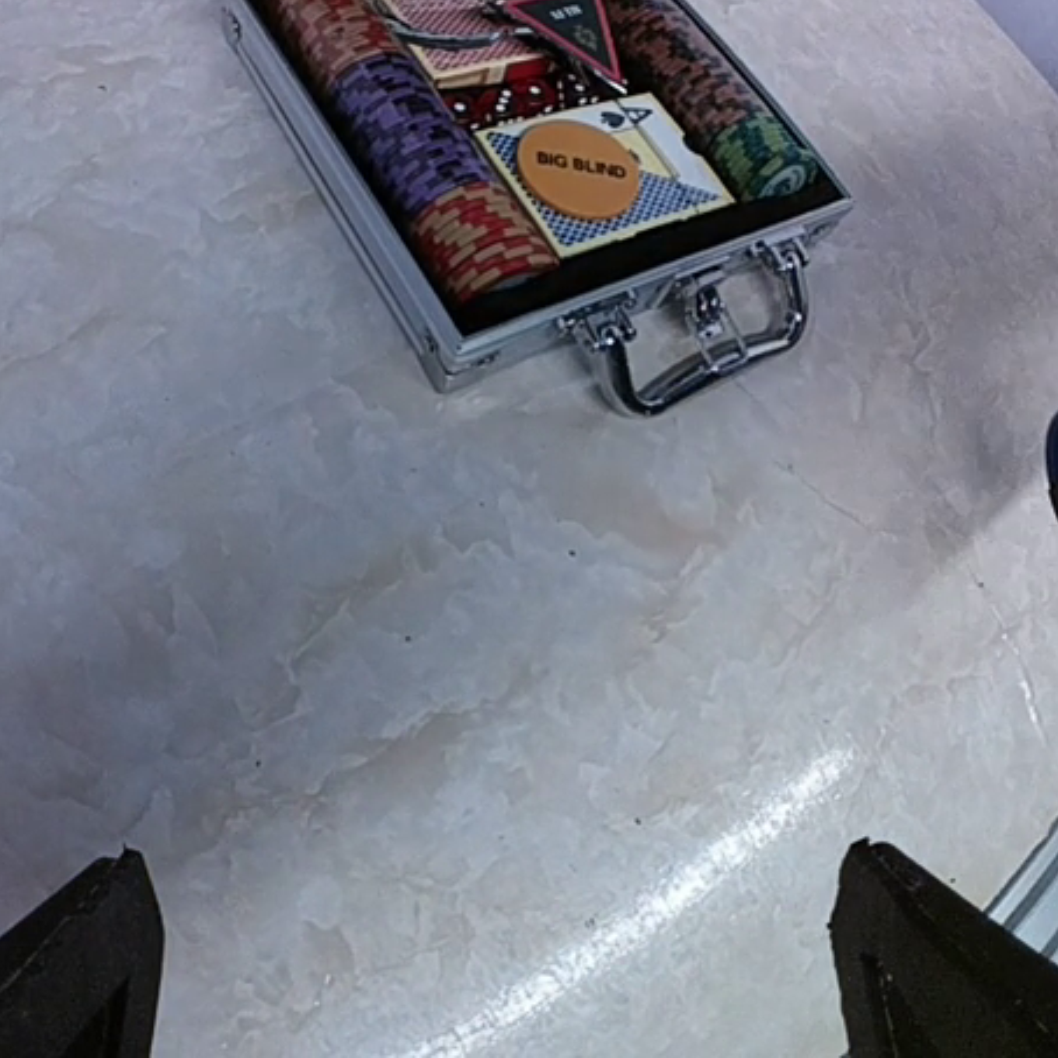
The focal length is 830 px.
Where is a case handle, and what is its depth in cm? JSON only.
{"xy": [602, 329], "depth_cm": 27.1}
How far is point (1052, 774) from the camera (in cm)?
28.8
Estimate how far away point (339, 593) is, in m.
0.25
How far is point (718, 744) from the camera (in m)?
0.26
